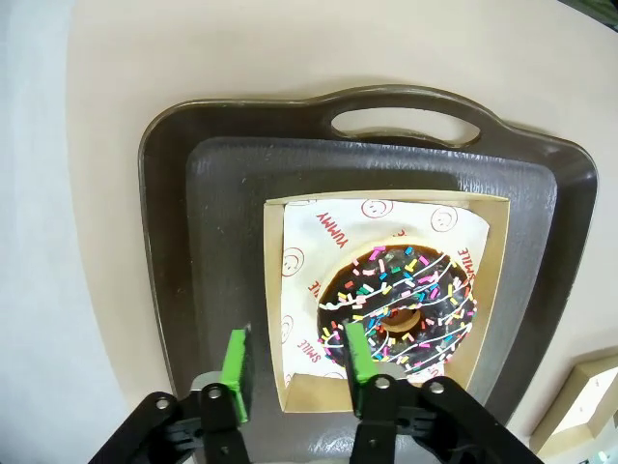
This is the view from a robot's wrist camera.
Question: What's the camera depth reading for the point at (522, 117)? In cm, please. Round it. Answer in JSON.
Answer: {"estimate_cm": 20}

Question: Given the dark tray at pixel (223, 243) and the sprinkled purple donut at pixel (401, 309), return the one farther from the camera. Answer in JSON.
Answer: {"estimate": "dark tray"}

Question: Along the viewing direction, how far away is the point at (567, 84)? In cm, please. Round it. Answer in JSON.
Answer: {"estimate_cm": 19}

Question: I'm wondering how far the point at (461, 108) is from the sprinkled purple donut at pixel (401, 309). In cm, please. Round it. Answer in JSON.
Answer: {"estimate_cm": 11}

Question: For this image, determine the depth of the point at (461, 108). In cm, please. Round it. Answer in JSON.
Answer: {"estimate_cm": 17}

